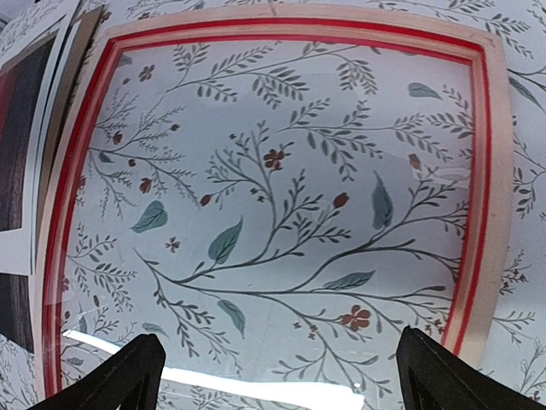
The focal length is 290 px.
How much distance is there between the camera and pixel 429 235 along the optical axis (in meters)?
0.148

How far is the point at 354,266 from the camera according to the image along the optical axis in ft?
0.513

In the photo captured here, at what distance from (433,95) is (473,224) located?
0.083 meters

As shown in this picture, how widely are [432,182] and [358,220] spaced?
0.050m

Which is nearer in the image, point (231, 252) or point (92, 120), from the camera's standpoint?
point (231, 252)

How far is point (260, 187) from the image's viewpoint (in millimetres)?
176

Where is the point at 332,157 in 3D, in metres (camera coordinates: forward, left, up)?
(0.168, -0.034, 0.027)

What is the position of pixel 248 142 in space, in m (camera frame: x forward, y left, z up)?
(0.182, 0.016, 0.039)

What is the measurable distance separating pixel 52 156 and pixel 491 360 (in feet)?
1.292

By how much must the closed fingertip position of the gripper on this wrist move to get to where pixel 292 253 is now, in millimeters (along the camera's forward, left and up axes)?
(72, -9, 24)

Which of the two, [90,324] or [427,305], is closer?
[427,305]

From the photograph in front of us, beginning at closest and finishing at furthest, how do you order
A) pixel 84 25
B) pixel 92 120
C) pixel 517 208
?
1. pixel 517 208
2. pixel 92 120
3. pixel 84 25

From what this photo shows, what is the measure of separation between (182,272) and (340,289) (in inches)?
3.97

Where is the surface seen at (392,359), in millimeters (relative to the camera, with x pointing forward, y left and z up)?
(143, -69, -90)

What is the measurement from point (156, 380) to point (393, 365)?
12.8cm

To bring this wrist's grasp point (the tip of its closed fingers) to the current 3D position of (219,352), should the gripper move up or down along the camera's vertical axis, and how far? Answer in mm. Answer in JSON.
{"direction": "down", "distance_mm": 43}

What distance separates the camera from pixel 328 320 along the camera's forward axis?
15.5 centimetres

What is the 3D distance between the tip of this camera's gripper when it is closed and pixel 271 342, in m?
0.074

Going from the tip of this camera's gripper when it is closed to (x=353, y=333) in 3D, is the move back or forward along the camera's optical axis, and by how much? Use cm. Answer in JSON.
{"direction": "forward", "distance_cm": 5.7}

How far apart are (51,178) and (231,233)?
0.650ft

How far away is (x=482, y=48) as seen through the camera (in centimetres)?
13.7

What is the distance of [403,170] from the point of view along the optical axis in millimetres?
157

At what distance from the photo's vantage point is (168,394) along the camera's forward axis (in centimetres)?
17.2

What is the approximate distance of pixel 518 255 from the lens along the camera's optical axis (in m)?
0.132

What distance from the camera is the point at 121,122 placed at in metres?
0.213

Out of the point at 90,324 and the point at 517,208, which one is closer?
the point at 517,208

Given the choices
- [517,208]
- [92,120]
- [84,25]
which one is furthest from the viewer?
[84,25]
